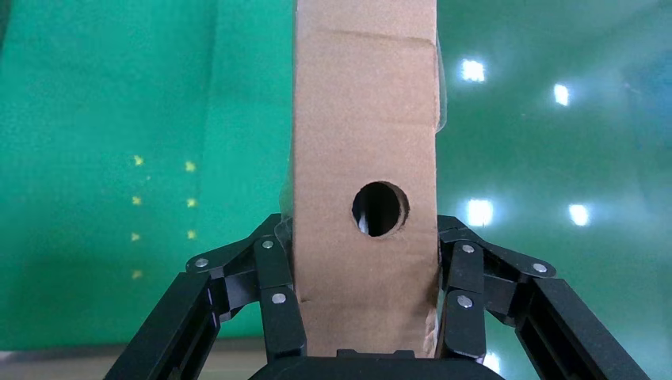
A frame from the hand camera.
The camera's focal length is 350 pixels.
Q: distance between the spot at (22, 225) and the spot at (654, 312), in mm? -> around 1245 mm
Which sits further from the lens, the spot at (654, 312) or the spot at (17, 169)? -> the spot at (654, 312)
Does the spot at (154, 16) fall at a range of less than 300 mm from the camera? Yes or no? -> no
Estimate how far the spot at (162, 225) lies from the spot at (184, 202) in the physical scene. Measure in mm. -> around 46 mm
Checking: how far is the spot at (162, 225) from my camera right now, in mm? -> around 517 mm
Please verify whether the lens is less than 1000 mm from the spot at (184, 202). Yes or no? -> yes
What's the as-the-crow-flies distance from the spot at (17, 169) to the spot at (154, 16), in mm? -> around 310 mm
